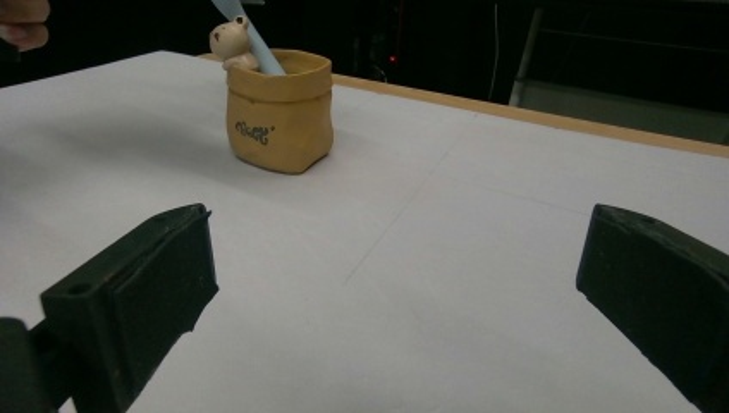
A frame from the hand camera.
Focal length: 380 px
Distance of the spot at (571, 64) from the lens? Roughly 1443 millimetres.
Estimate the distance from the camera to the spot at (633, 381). Looks like 156 millimetres.
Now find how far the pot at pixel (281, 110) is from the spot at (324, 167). approx 59 millimetres
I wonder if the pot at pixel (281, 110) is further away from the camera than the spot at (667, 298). yep
